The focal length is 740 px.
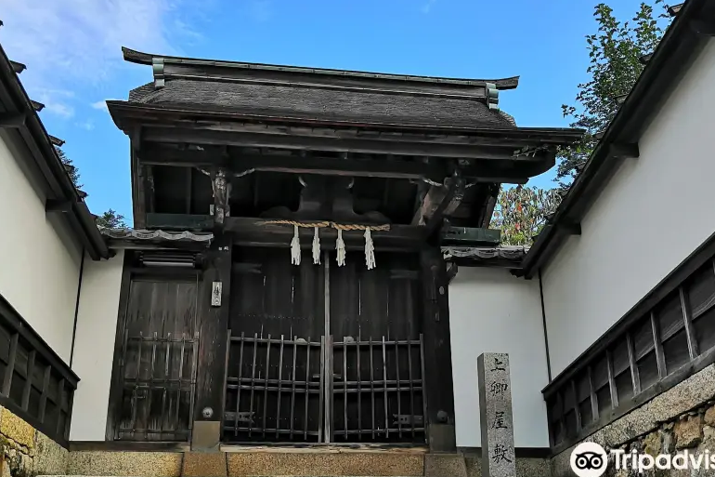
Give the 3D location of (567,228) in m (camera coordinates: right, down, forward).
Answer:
(2.29, -0.11, 8.08)

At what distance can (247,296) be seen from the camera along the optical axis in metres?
9.52

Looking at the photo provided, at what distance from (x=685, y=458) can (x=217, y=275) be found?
5713 millimetres

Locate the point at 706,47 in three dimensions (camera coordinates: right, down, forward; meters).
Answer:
(2.58, -1.41, 5.46)

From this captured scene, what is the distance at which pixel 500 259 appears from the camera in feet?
29.9

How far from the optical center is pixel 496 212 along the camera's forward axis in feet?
85.2

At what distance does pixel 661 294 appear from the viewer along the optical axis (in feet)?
19.4

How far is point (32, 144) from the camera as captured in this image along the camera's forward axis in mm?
6436

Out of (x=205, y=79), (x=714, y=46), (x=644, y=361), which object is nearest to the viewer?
(x=714, y=46)

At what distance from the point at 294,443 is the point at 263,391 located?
728mm

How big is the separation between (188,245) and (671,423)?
564 centimetres

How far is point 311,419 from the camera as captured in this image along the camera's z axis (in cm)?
900

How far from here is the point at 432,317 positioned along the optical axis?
30.2 feet

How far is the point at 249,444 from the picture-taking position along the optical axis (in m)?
8.56

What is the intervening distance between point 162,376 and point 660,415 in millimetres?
5567

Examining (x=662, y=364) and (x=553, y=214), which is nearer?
(x=662, y=364)

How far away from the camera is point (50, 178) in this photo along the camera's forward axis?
698cm

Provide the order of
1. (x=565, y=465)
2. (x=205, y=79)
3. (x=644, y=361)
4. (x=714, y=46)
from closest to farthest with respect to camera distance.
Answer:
1. (x=714, y=46)
2. (x=644, y=361)
3. (x=565, y=465)
4. (x=205, y=79)

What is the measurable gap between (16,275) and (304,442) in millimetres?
3833

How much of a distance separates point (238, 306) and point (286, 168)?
2.12 meters

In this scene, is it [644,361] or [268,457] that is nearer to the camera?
[644,361]

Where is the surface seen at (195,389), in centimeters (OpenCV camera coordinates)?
(-188, 174, 869)

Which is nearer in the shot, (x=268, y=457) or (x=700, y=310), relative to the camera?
(x=700, y=310)
